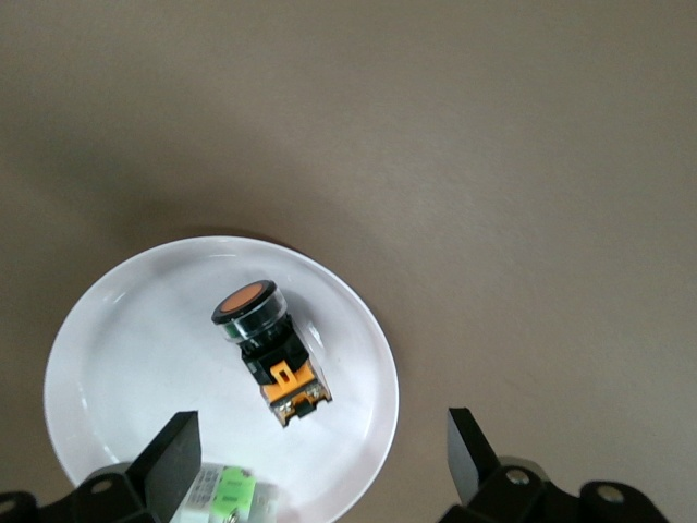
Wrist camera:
switch pixel: (266, 349)
pixel of the plate: (131, 349)
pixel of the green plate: not in the image
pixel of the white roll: not in this picture
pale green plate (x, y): no pale green plate in view
